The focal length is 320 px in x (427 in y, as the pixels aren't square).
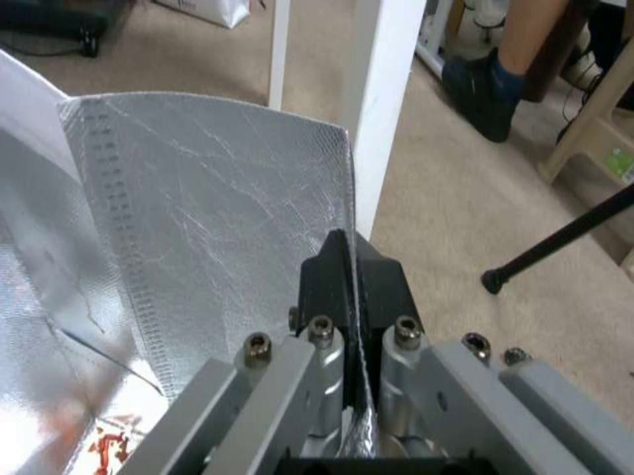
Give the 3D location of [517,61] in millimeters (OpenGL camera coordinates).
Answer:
(521, 354, -841)

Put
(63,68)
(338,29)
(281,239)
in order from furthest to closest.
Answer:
(338,29)
(63,68)
(281,239)

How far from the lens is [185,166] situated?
0.490 ft

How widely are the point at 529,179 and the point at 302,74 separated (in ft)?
2.13

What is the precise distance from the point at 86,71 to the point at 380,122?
2.639 feet

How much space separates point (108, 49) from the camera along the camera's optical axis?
2.684 feet

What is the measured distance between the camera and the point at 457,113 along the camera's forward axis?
97.7cm

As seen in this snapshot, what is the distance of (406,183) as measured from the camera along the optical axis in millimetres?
675

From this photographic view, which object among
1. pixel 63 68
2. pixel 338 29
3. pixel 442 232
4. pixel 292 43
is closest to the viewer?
pixel 442 232

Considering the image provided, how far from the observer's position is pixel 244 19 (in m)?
1.17

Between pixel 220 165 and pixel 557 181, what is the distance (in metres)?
0.94

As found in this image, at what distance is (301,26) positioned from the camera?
1.26m

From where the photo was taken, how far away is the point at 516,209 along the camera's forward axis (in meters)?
0.68

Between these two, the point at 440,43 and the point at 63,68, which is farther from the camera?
the point at 440,43

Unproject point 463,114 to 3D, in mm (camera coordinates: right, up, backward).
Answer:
(442, 289, -988)

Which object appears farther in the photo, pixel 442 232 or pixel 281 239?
pixel 442 232

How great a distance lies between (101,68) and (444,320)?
847 millimetres

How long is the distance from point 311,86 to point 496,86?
515 millimetres

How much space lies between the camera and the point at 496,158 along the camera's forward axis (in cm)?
83.9

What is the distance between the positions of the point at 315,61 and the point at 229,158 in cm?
98.7

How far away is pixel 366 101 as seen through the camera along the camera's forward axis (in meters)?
0.21

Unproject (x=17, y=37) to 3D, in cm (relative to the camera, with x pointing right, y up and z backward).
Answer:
(-71.6, 36.0, -75.3)

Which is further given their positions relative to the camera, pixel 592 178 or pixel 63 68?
pixel 592 178
